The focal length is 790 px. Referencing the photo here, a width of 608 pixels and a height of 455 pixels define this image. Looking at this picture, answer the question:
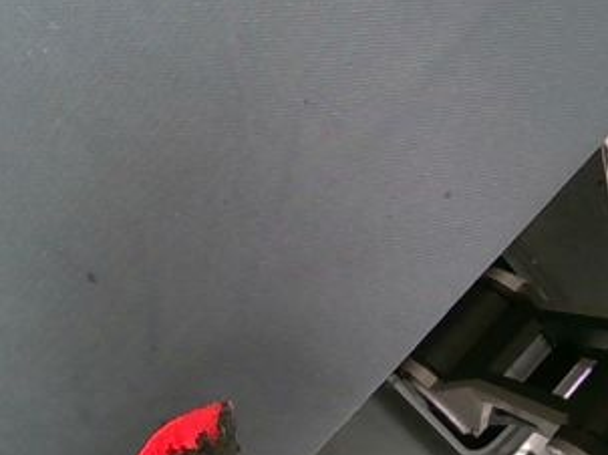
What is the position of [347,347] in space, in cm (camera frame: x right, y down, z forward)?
(1.3, 3.6, 23.6)

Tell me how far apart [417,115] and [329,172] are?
0.106 ft

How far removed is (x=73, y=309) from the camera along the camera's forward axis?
0.208 m

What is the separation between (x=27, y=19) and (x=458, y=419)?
784mm

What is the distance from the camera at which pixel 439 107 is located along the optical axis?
235 millimetres

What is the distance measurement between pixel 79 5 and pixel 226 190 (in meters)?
0.059

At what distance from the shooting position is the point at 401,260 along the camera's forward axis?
23.8cm

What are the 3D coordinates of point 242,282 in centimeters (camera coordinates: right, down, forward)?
(-1.7, 1.6, 22.2)

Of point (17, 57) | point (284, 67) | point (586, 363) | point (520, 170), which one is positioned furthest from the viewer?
point (586, 363)

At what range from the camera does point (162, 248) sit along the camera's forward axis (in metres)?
0.213

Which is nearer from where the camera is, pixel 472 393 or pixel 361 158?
pixel 361 158

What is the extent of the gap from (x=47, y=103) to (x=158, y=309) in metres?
0.060

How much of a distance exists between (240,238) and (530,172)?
9.7cm

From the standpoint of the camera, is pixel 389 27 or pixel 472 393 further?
pixel 472 393

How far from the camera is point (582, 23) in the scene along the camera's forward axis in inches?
9.73

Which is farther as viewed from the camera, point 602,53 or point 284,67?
point 602,53

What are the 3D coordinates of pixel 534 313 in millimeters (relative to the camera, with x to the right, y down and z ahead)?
(246, 91, 818)

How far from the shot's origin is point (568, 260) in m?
0.984

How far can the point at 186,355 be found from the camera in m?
0.219

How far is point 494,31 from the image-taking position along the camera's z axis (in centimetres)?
23.7

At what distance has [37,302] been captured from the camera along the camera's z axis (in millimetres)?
205

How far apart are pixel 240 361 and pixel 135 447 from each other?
0.037 meters

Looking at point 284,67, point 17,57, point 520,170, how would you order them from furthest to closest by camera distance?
1. point 520,170
2. point 284,67
3. point 17,57
